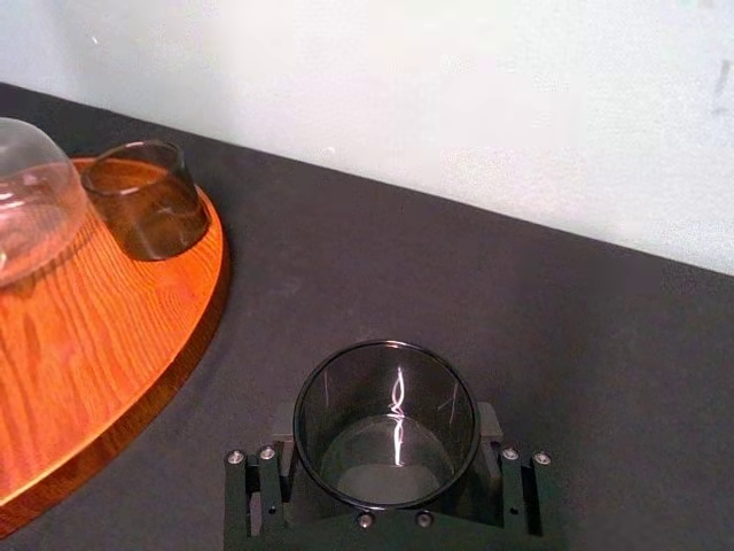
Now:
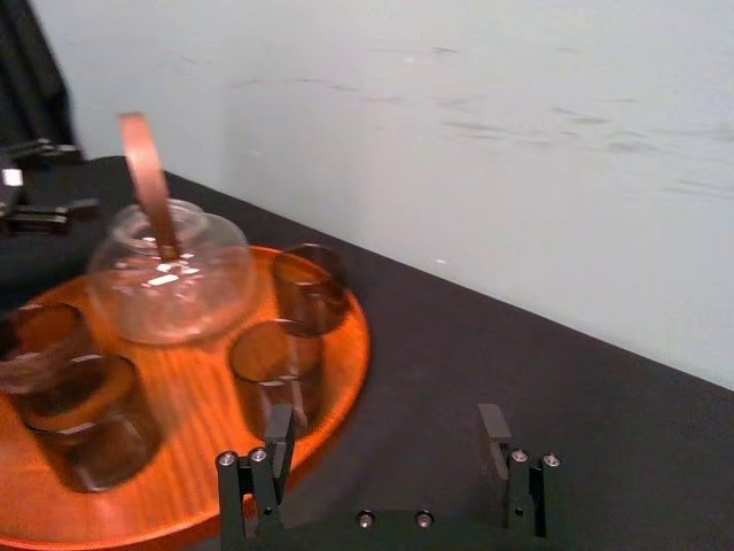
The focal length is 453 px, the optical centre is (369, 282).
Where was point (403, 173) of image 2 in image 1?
[261, 35]
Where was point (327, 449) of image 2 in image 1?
[163, 403]
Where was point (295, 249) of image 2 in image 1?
[117, 152]
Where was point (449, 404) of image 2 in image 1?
[327, 322]
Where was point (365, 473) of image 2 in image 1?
[211, 427]
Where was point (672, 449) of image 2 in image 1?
[596, 340]
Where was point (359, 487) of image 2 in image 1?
[202, 446]
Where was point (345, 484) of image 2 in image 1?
[184, 446]
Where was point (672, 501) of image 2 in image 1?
[593, 404]
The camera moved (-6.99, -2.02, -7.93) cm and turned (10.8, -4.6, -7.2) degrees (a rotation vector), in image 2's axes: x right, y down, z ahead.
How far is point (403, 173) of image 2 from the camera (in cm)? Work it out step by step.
Same point in image 1: (261, 35)
Lens distortion: small
Without the rotation = (261, 35) rotated by (-10.8, 4.6, 7.2) degrees = (329, 131)
Disparity in x = 329 - 403 = -74 px
Pixels from centre = 329 - 369 = -40 px
Depth = (focal length · move right - pixels from centre · move ahead) / disparity = (453 · (-6.99) - (-40) · (-7.93)) / (-74) = (-3166.47 - 317.2) / (-74) = -3483.67 / (-74) = 47.1 cm
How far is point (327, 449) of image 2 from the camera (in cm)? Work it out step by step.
Same point in image 1: (163, 403)
Lens distortion: small
Without the rotation = (163, 403) rotated by (-10.8, 4.6, 7.2) degrees = (175, 468)
Disparity in x = 175 - 327 = -152 px
Pixels from centre = 175 - 369 = -194 px
Depth = (focal length · move right - pixels from centre · move ahead) / disparity = (453 · (-6.99) - (-194) · (-7.93)) / (-152) = (-3166.47 - 1538.42) / (-152) = -4704.89 / (-152) = 31.0 cm
